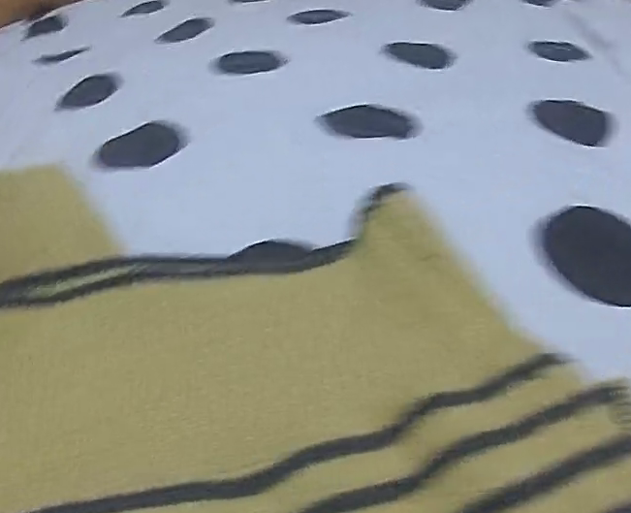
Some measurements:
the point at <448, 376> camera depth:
6.3 inches
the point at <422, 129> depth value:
14.0 inches
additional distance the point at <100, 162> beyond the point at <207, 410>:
7.0 inches
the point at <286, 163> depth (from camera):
12.7 inches
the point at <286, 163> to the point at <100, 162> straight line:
4.8 inches
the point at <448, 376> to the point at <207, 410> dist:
2.9 inches
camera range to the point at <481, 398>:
5.9 inches
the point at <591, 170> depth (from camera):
12.3 inches
